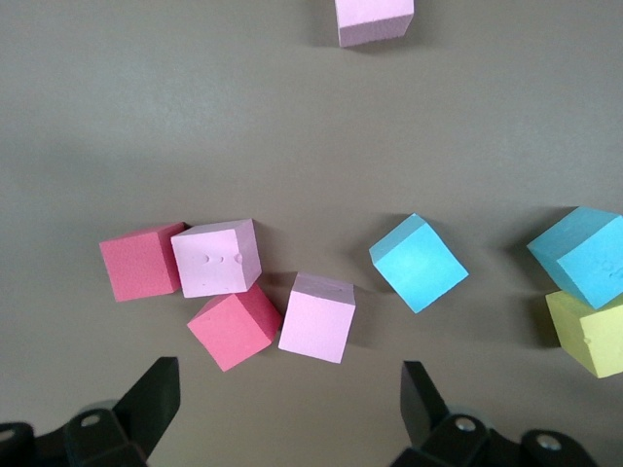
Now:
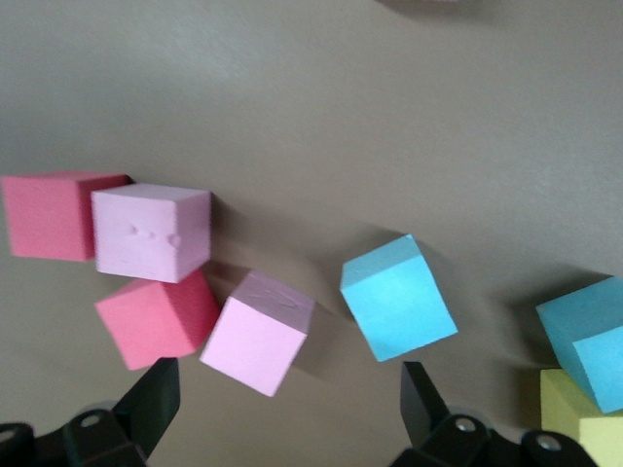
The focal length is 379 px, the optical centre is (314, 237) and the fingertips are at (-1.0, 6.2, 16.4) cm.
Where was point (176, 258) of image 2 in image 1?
[243, 272]
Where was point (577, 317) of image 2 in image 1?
[557, 243]
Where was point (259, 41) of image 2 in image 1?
[265, 97]
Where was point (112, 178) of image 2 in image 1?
[175, 226]
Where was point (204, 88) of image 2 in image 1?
[231, 141]
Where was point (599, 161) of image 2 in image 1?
[541, 123]
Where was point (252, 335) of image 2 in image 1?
[314, 316]
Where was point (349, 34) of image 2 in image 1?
[331, 77]
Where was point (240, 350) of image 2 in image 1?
[308, 331]
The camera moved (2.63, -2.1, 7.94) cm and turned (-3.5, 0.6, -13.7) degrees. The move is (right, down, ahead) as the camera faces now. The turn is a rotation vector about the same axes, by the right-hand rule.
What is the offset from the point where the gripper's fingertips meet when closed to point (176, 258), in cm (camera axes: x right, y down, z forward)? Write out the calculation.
In image 1: (243, 272)
Lens distortion: small
With the camera's turn undone = (243, 272) rotated by (3.5, -0.6, 13.7) degrees = (236, 231)
Shift in x = 236 − 176 = 60 px
Pixels from centre = 236 − 314 = -78 px
Depth = (focal length × move right − pixels from centre × move ahead) / shift = (379 × 2.63 − (-78) × 7.94) / 60 = (996.77 − (-619.32)) / 60 = 1616.09 / 60 = 26.9 cm
Right of the camera = (x − centre x) × depth / focal length = (176 − 314) × 26.9 / 379 = -9.8 cm
Down from the camera = (y − centre y) × depth / focal length = (258 − 237) × 26.9 / 379 = 1.5 cm
Offset = (right, down, depth) − fingertips = (-9.8, 1.5, 26.9) − (-1.0, 6.2, 16.4) = (-8.8, -4.7, 10.5) cm
If I closed now, would that point be between the fingertips? no
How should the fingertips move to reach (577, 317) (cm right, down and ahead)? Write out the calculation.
In image 1: (557, 243)
Lens distortion: small
With the camera's turn undone = (557, 243) rotated by (3.5, -0.6, 13.7) degrees = (545, 276)
Shift in y = 276 − 317 = -41 px
Pixels from centre = 276 − 237 = 39 px
Depth = (focal length × move down − pixels from centre × move ahead) / shift = (379 × (-2.1) − 39 × 7.94) / (-41) = (-795.9 − 309.66) / (-41) = -1105.56 / (-41) = 27.0 cm
Right of the camera ≈ 19.0 cm
Down from the camera ≈ 5.8 cm
Offset = (right, down, depth) − fingertips = (19.0, 5.8, 27.0) − (-1.0, 6.2, 16.4) = (20.0, -0.4, 10.6) cm
If I closed now, would that point be between the fingertips? no
